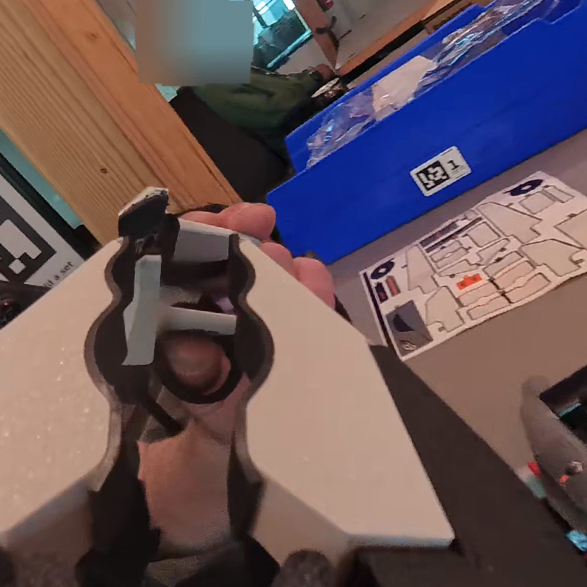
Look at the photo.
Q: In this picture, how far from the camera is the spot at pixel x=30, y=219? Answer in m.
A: 0.767 metres
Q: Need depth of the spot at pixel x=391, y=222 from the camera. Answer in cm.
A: 52.5 centimetres
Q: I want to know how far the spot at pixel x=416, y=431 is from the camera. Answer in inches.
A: 3.3 inches
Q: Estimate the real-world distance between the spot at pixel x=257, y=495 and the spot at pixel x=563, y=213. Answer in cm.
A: 38.6 centimetres
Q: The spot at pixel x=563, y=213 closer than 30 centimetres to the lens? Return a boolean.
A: false
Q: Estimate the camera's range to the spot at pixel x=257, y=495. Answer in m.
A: 0.072 metres
